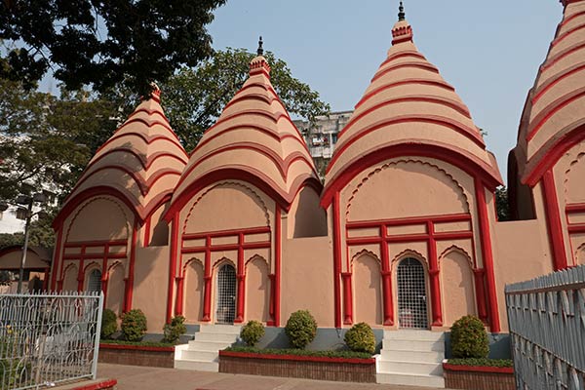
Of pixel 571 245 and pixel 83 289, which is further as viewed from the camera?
pixel 83 289

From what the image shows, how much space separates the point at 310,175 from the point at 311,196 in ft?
2.21

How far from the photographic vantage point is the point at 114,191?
15312 mm

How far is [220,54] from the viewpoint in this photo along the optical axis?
23359 millimetres

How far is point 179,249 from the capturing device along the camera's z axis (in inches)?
542

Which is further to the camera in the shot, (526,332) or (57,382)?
(57,382)

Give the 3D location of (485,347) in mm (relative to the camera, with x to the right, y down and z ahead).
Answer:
(4097, 3246, 9164)

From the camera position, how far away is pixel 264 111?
48.2ft

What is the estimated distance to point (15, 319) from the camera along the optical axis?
20.7 ft

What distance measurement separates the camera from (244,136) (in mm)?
14133

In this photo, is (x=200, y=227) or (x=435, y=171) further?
(x=200, y=227)

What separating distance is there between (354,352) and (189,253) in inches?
243

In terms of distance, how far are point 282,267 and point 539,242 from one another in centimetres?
636

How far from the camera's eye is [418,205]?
35.9 feet

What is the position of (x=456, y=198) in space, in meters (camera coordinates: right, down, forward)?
(4.06, 0.08, 10.65)

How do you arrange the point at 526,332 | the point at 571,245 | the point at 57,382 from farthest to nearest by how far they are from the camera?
the point at 571,245
the point at 57,382
the point at 526,332

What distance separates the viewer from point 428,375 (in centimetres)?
915

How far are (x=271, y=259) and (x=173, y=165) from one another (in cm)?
715

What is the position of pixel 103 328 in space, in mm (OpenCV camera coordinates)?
(-5961, 4205, 13609)

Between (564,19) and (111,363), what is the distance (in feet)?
56.0

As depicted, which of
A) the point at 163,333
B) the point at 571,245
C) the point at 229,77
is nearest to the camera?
the point at 571,245

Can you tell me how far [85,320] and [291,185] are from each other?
22.6ft

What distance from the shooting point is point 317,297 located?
11.3 m
